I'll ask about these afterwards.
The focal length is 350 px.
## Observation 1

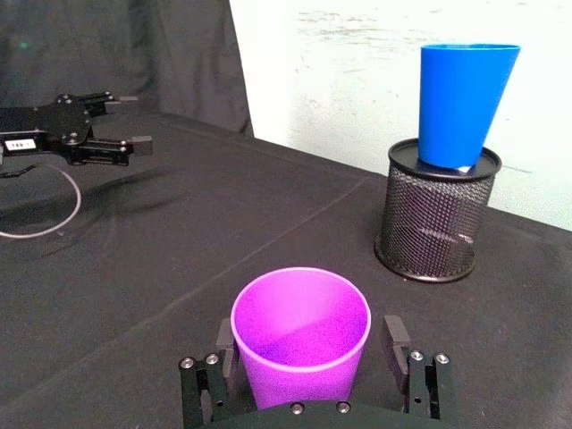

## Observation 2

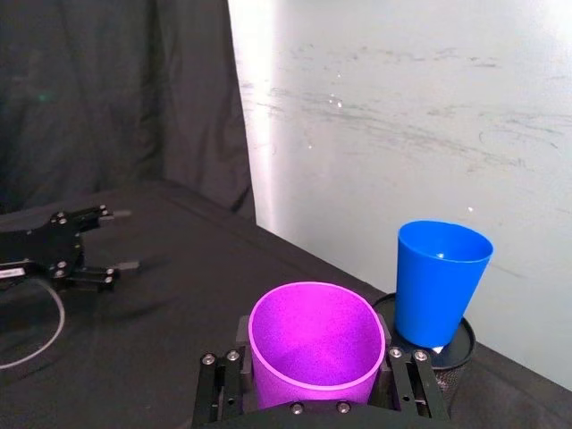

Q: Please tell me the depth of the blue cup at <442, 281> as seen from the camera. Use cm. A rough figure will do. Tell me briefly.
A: Maybe 23 cm.
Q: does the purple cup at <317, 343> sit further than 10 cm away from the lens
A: Yes.
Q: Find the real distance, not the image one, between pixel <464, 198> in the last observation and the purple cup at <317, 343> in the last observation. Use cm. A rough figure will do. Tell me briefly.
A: About 56 cm, straight-line.
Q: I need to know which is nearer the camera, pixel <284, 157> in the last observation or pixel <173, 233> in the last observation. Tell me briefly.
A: Looks like pixel <173, 233> in the last observation.
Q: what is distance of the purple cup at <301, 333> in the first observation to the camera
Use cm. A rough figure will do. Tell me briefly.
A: 21 cm, roughly.
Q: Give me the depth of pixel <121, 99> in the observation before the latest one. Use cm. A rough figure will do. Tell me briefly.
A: 39 cm, roughly.
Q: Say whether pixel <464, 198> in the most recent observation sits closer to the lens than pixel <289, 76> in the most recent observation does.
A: Yes.
